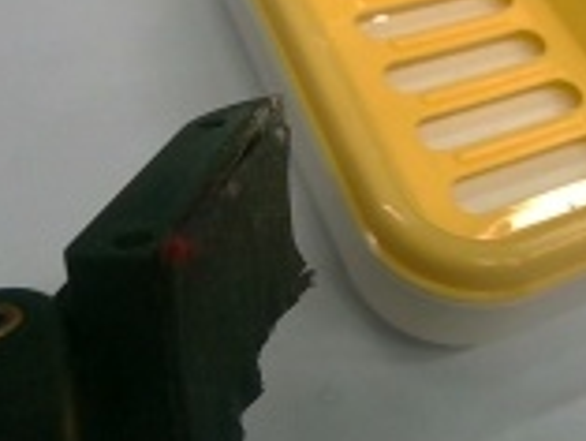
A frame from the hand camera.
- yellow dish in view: yes
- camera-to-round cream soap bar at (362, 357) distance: not in this picture
